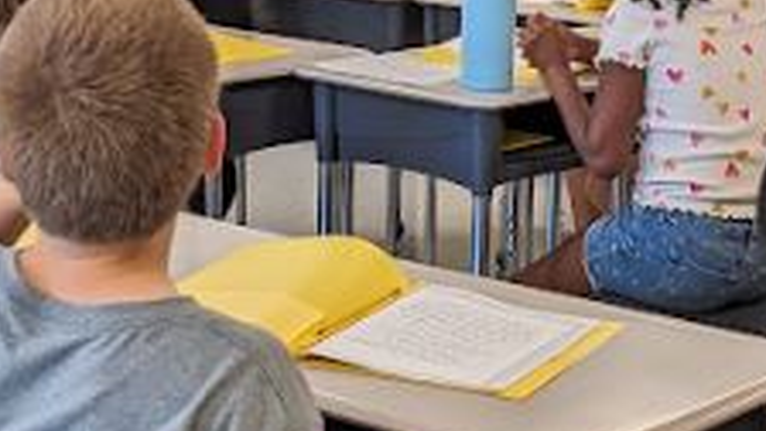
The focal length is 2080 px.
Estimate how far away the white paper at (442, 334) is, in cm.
204.7
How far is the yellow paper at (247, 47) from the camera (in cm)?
412.1
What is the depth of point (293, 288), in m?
2.141
